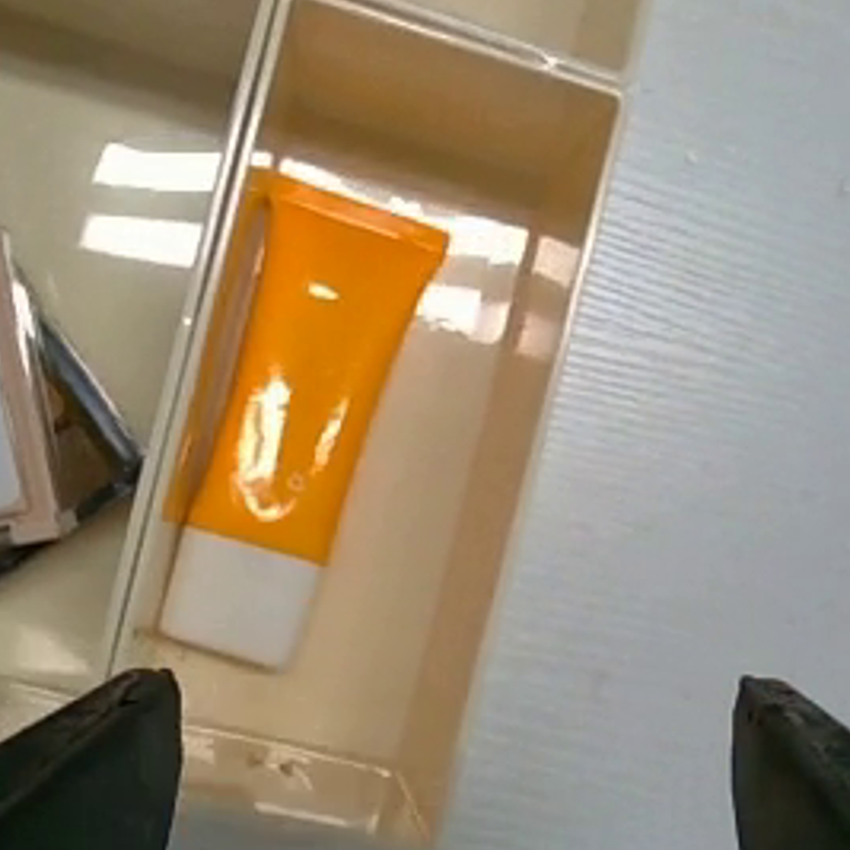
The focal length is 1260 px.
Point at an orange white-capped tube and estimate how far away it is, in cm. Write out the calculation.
Location: (345, 269)
Edges: (210, 651), (359, 204)
Size in the image = sqrt((359 - 210)**2 + (651 - 204)**2) = 471 px
Actual size ~ 11.5 cm
Depth = focal length * actual size / size in the image = 1260 * 11.5 / 471 = 30.8 cm
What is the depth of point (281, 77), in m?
0.27
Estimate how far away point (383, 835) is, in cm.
26.0
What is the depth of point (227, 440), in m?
0.30
